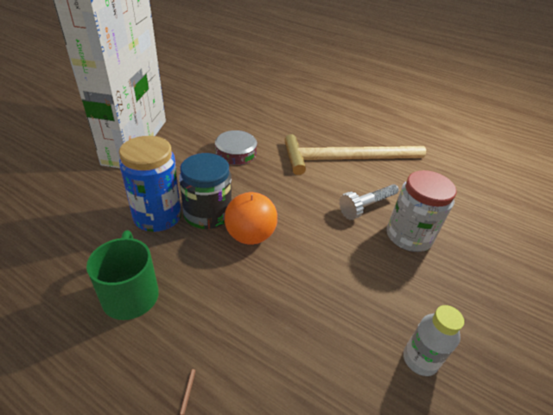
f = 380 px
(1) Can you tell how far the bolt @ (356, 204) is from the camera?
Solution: Approximately 64.1 centimeters.
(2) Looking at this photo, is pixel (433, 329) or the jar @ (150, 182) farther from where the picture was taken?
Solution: That would be the jar @ (150, 182).
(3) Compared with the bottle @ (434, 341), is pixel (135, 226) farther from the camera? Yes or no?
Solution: Yes.
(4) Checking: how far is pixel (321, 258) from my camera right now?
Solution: Maybe 60.1 centimeters.
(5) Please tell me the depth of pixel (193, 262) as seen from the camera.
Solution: Estimated at 57.6 centimeters.
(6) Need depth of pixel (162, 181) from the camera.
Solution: 55.2 centimeters.
